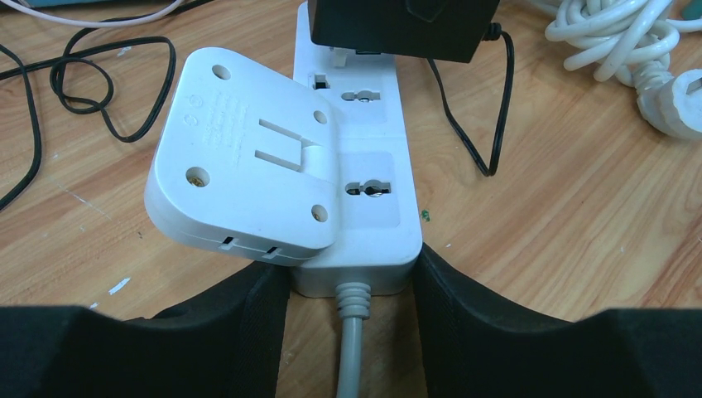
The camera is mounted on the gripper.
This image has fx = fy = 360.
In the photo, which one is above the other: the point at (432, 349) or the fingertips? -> the fingertips
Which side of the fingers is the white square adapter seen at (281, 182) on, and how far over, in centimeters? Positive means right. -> -2.1
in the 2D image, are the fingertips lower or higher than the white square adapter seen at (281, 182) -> lower
